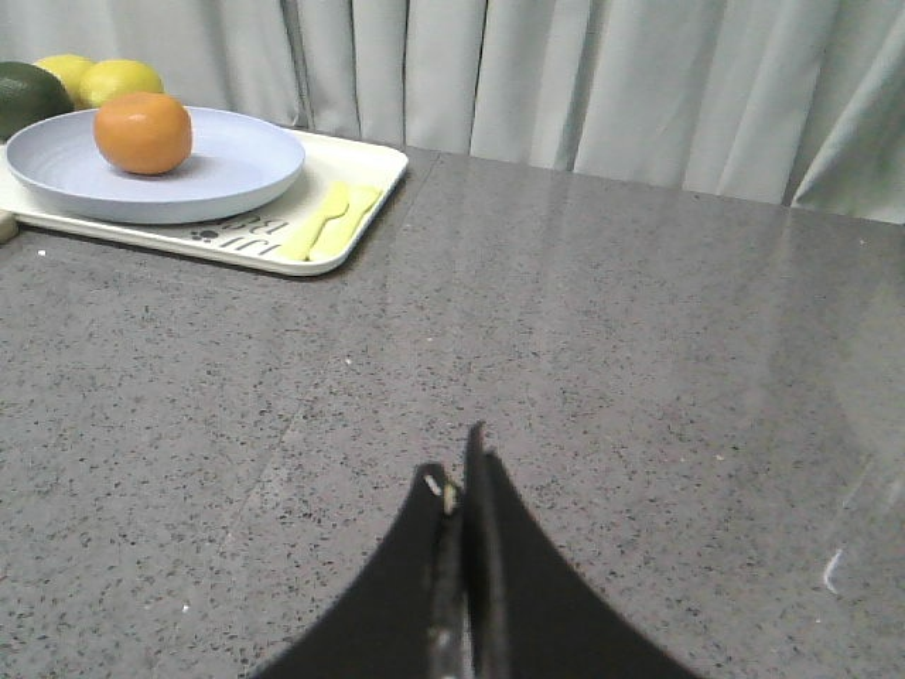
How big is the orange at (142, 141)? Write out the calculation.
True size ≈ 6.3 cm
Edges: (142, 92), (142, 173)
Apparent size = 173 − 92 = 81 px
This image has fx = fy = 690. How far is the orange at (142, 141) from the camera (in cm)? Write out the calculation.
Distance = focal length × true size ÷ apparent size = 690 × 6.3 ÷ 81 = 53.7 cm
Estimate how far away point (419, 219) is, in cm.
59.4
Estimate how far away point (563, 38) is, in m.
0.667
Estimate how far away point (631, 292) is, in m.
0.528
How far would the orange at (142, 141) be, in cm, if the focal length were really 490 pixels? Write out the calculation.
Distance = focal length × true size ÷ apparent size = 490 × 6.3 ÷ 81 = 38.1 cm
